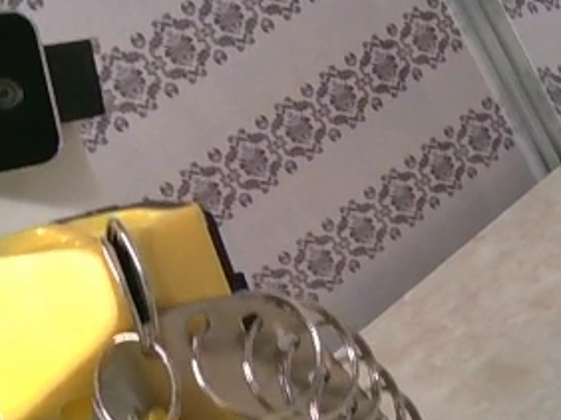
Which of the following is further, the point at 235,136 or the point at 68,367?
the point at 235,136

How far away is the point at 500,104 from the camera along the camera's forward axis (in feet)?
2.958

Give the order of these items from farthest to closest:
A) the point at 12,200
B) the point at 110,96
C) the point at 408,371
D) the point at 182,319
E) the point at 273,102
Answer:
the point at 273,102
the point at 110,96
the point at 408,371
the point at 12,200
the point at 182,319

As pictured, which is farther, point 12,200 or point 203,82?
point 203,82

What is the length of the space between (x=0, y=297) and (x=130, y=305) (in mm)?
27

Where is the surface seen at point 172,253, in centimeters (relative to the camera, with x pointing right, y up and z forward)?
(-2.0, -0.8, 14.5)

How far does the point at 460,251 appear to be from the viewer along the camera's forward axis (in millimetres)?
839

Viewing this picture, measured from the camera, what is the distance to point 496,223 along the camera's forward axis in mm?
845

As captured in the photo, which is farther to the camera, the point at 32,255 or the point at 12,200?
the point at 12,200

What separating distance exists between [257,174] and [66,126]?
0.596 metres

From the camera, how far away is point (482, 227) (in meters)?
0.914

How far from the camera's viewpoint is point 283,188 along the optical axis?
2.718ft

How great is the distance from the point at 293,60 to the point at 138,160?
0.191 m

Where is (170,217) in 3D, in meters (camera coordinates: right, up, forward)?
(-0.021, -0.002, 0.152)

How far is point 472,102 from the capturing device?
892 millimetres

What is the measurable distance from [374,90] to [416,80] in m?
0.052

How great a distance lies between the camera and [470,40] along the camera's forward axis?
0.877m

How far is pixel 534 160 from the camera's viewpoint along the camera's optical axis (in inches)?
36.12

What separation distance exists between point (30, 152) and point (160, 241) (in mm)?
85

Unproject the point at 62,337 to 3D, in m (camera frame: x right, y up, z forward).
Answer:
(-0.038, -0.022, 0.137)

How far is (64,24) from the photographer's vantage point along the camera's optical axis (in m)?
0.740

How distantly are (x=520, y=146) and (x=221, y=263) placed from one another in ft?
2.677

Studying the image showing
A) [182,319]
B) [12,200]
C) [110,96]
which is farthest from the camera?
[110,96]
